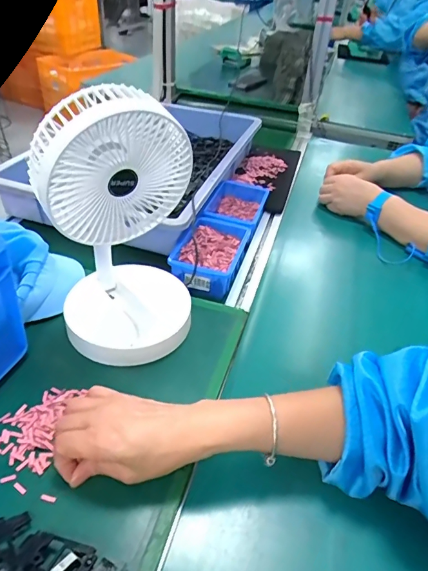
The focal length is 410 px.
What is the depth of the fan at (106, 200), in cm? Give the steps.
Opposite edges: (110, 84), (110, 366)
Real size ≈ 31.0 cm
Size in the image = 366 - 84 = 282 px
Distance = focal length * real size / size in the image = 410 * 31.0 / 282 = 45.1 cm
